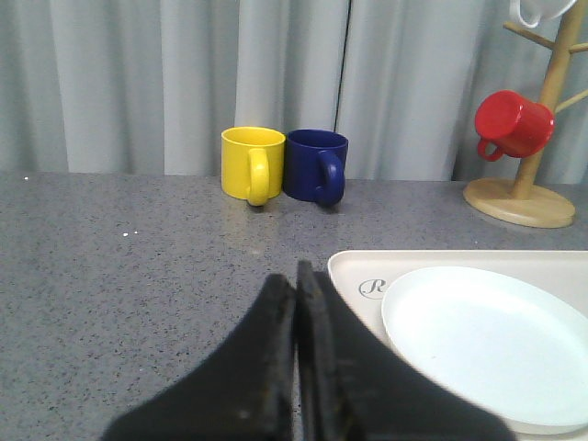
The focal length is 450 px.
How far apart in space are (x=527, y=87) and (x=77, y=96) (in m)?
0.66

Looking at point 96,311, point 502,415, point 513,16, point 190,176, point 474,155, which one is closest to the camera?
point 502,415

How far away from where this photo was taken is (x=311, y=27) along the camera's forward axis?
2.027 ft

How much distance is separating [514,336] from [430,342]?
76mm

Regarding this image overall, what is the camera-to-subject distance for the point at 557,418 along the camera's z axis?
315 mm

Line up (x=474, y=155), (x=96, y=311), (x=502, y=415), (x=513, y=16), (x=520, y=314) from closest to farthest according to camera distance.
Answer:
1. (x=502, y=415)
2. (x=96, y=311)
3. (x=520, y=314)
4. (x=513, y=16)
5. (x=474, y=155)

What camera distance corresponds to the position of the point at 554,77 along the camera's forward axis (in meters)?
0.58

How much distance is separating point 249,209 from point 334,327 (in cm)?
51.2

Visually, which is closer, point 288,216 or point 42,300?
point 42,300

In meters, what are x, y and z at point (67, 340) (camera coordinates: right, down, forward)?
(-0.180, 0.111, 0.359)

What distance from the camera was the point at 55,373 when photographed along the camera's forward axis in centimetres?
32.8

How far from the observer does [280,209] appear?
0.60m

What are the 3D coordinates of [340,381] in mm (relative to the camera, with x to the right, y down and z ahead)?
(7, 28, 69)

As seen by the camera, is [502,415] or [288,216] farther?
[288,216]

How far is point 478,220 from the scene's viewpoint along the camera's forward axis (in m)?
0.61

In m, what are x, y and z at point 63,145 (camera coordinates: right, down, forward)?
(-0.343, -0.081, 0.673)

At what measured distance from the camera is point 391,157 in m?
0.72

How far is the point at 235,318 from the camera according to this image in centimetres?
39.4

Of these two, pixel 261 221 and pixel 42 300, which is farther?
pixel 261 221

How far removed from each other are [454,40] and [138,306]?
0.54 metres

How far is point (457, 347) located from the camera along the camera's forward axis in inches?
14.90

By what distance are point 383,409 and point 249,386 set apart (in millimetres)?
20

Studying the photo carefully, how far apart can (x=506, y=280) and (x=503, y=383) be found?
124 mm
